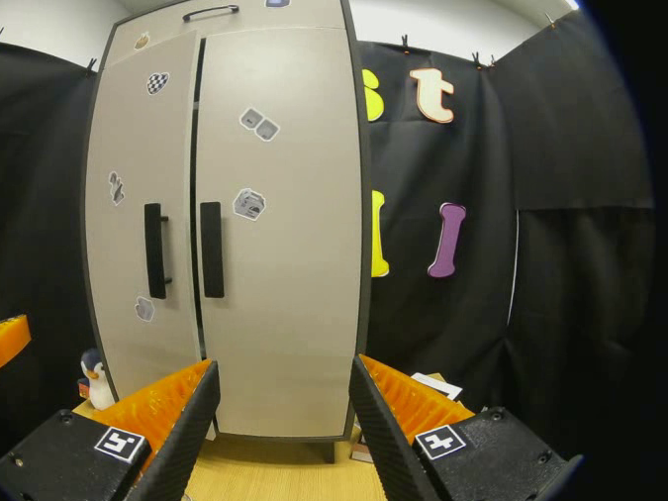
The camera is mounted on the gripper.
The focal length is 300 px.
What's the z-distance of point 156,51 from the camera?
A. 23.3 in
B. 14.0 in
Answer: B. 14.0 in
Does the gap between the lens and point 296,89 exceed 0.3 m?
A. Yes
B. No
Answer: A. Yes
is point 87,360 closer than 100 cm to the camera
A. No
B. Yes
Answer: B. Yes
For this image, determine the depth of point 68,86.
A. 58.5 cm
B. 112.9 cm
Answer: A. 58.5 cm
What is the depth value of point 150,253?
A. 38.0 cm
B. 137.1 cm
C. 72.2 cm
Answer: A. 38.0 cm
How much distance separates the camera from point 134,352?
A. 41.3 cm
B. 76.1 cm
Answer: A. 41.3 cm
